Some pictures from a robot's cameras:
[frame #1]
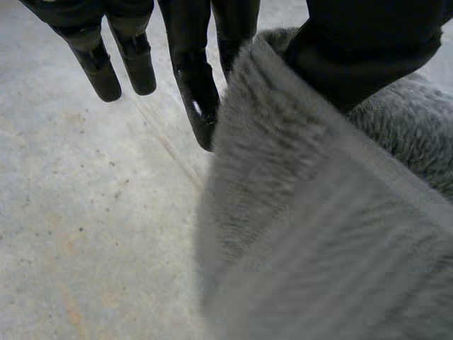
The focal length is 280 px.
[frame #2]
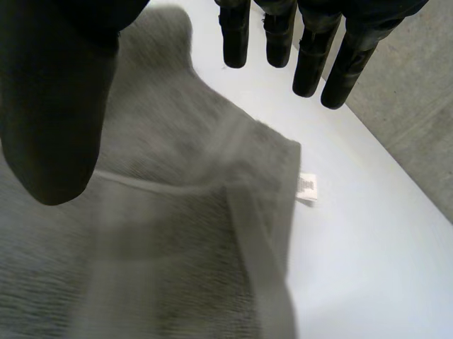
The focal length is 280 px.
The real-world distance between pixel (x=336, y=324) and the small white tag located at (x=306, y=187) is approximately 16 centimeters.
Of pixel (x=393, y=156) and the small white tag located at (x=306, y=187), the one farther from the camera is pixel (x=393, y=156).
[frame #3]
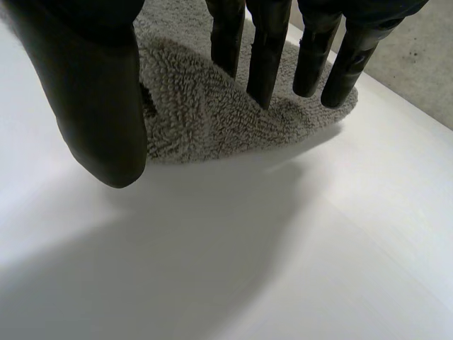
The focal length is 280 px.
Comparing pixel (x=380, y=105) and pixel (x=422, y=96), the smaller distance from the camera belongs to pixel (x=380, y=105).
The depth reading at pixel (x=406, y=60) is 57 centimeters.
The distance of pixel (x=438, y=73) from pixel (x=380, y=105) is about 18 centimeters.
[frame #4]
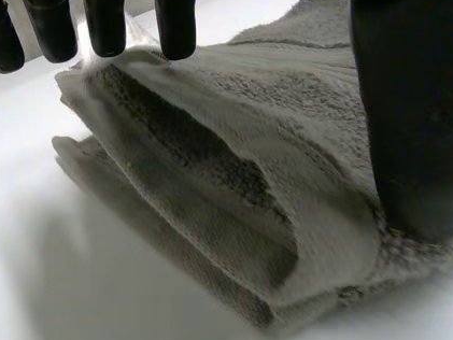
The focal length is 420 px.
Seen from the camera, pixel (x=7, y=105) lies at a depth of 44 centimeters.
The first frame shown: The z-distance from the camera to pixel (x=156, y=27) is 96 centimeters.
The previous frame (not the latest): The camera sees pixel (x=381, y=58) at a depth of 60 centimeters.
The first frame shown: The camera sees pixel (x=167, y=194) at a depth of 66 centimeters.
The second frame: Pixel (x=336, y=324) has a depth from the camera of 25 centimeters.
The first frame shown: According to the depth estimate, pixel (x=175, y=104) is 80 centimeters from the camera.
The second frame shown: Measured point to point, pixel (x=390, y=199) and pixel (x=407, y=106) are 23 centimeters apart.
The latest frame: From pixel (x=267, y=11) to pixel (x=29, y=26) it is 35 centimeters.
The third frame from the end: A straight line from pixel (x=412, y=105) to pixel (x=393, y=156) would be 11 centimeters long.
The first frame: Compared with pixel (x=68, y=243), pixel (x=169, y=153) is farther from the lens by 13 centimeters.
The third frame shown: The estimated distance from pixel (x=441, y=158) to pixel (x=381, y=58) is 28 centimeters.
